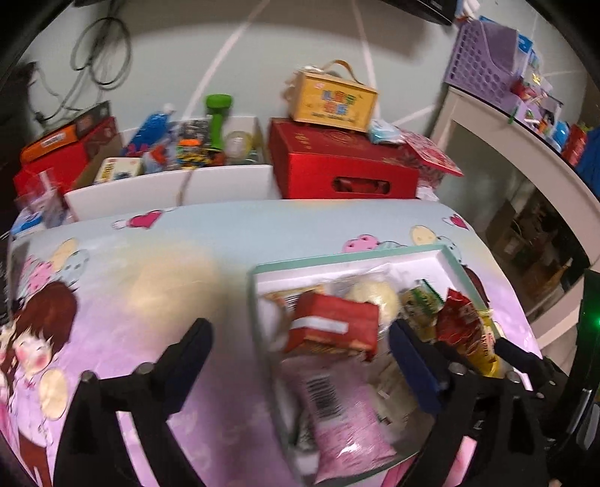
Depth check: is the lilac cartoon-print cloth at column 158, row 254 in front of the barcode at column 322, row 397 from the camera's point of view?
no
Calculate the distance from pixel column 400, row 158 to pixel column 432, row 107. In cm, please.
36.4
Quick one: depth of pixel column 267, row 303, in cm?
23.9
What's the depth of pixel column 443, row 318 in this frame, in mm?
182
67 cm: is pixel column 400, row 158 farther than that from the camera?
no
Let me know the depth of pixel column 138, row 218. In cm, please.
28.5
